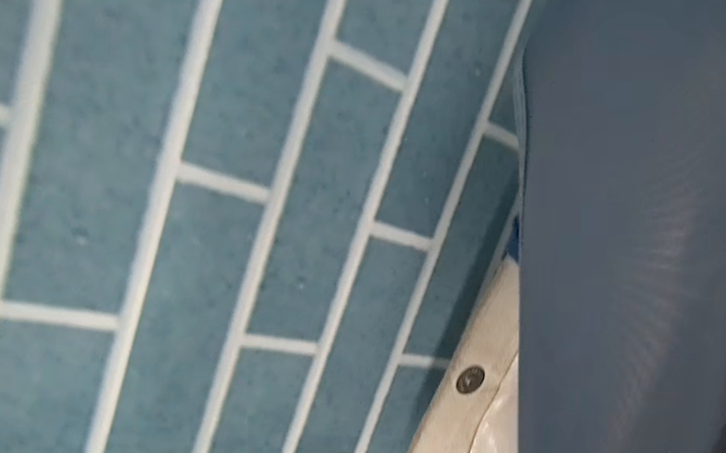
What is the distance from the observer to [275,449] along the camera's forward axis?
285 millimetres

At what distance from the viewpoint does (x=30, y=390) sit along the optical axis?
23.9cm

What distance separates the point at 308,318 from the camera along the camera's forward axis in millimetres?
270

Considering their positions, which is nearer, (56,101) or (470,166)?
(56,101)

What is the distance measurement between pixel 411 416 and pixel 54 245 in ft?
0.602

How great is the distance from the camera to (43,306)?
0.232 meters

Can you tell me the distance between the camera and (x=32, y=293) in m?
0.230

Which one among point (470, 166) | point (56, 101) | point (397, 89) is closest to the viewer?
point (56, 101)

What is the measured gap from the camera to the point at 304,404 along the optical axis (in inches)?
11.15

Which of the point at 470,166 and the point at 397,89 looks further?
the point at 470,166

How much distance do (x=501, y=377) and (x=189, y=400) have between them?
13.9cm

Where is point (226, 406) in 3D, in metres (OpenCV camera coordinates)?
(-0.059, 0.080, 0.268)

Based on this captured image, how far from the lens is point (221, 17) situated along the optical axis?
224mm

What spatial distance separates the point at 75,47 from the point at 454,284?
0.592 feet

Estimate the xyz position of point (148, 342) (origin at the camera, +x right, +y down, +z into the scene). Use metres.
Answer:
(-0.083, 0.047, 0.248)

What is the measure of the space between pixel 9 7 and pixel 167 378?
13.3cm

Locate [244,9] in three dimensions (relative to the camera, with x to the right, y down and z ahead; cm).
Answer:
(-3.8, -7.2, 22.5)

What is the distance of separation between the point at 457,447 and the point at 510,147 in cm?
14.5

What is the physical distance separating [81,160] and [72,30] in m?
0.039

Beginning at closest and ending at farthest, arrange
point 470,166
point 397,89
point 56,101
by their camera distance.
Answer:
1. point 56,101
2. point 397,89
3. point 470,166

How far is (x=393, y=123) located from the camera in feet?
0.840

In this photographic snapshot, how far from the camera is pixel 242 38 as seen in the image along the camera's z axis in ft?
0.748
